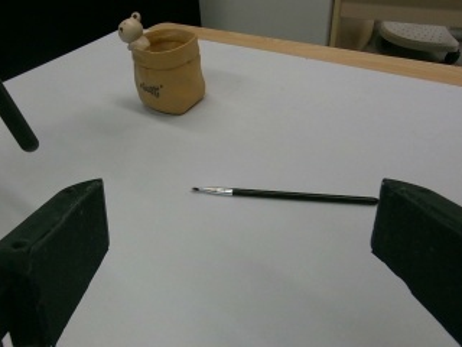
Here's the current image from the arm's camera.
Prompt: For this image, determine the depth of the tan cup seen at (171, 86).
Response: About 13.6 inches from the camera.

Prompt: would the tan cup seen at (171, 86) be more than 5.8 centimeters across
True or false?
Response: true

